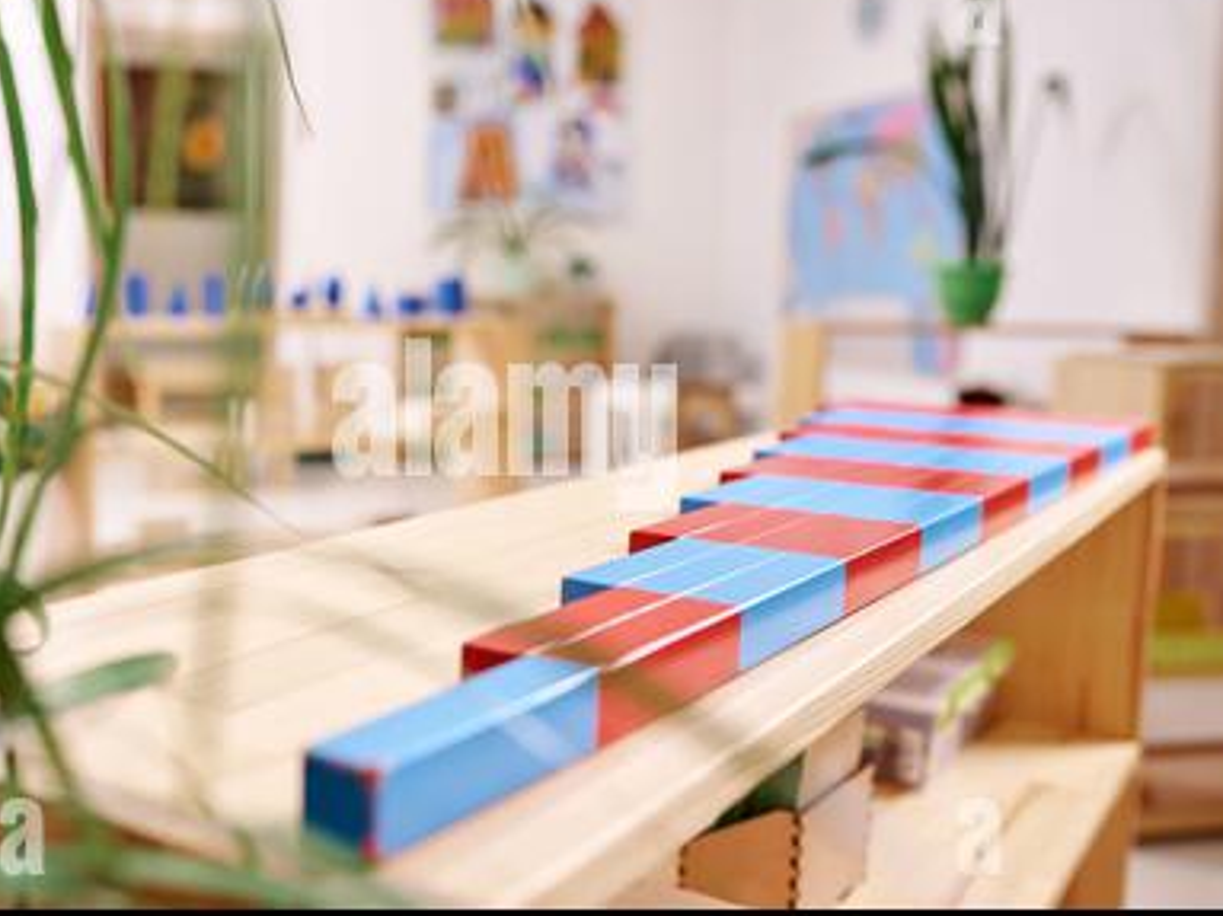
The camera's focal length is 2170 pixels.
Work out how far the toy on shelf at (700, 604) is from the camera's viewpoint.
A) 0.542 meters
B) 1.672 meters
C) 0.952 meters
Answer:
C
